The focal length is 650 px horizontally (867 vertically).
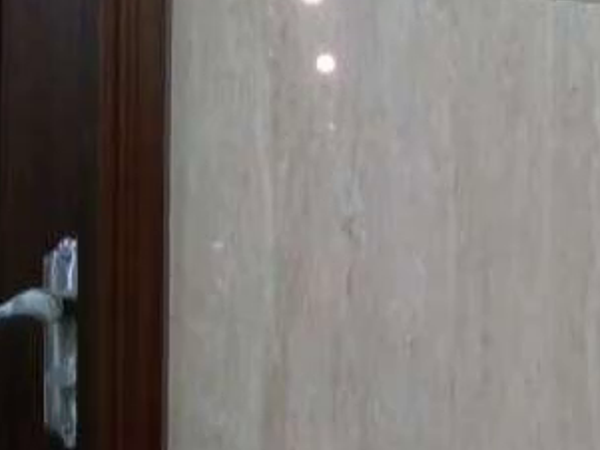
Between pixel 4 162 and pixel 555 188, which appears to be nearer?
pixel 555 188

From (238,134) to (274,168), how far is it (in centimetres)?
3.7

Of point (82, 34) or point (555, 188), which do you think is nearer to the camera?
point (555, 188)

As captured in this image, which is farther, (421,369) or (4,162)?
(4,162)

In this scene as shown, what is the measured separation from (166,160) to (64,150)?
171mm

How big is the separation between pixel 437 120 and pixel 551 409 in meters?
0.220

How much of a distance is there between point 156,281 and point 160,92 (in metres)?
0.115

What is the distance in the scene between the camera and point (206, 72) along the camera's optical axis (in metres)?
0.579

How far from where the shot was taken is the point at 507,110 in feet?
1.829

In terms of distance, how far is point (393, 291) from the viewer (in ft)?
1.826

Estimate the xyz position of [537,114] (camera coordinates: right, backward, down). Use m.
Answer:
(0.214, -0.555, -0.077)

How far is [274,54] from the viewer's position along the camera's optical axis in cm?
57.5

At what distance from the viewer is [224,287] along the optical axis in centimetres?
56.8

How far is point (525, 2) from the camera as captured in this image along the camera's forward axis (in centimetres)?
56.2

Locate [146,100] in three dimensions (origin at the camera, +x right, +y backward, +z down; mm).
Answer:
(-119, -562, -75)

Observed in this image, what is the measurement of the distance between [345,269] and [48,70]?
0.335 m

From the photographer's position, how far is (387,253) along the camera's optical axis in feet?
1.832

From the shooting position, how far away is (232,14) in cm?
58.0

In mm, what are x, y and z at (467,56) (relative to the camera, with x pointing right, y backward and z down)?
(150, -563, -114)

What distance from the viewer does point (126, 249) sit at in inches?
21.96

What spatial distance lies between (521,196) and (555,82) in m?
0.085
